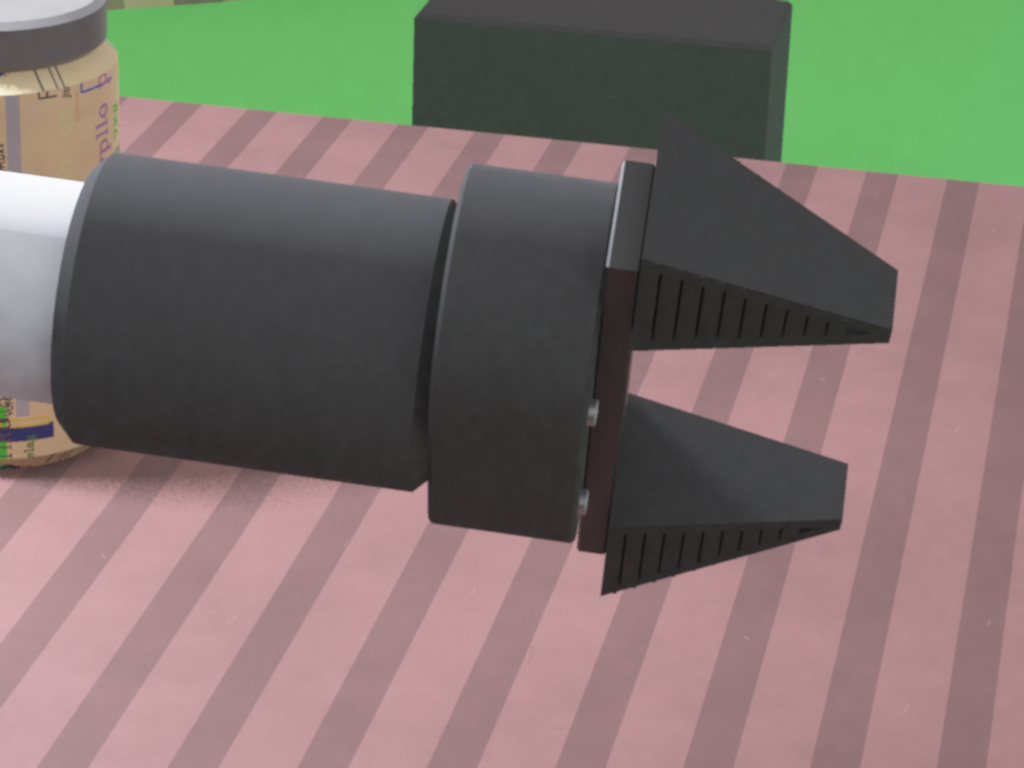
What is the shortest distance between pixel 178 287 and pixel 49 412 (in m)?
0.370

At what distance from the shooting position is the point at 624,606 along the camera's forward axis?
0.853 m

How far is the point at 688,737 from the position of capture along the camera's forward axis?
78.8 centimetres

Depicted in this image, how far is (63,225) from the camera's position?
56.3 cm

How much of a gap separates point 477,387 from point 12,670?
11.99 inches

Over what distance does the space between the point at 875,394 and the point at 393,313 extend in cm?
46.7

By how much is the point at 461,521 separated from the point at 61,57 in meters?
0.339

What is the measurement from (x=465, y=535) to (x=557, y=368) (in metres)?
0.356

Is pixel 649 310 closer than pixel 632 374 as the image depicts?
Yes

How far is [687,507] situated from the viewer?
599mm

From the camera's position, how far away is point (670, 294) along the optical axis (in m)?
0.523

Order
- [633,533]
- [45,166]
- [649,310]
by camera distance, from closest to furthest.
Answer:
[649,310] → [633,533] → [45,166]

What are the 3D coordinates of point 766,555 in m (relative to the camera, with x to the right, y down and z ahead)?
(0.074, 0.050, 0.885)

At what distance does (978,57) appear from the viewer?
14.194ft

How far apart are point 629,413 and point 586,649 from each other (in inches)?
9.06

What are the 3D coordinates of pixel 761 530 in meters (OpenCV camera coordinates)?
(0.050, 0.029, 0.608)

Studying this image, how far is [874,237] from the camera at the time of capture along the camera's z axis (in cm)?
112.7

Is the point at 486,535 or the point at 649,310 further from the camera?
the point at 486,535

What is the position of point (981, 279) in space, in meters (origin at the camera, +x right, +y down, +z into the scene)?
(0.168, -0.037, 1.092)

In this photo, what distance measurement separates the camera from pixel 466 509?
0.576 meters

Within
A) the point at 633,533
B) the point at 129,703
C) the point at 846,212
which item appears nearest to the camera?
the point at 633,533

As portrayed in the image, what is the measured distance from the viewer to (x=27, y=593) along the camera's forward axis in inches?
33.40
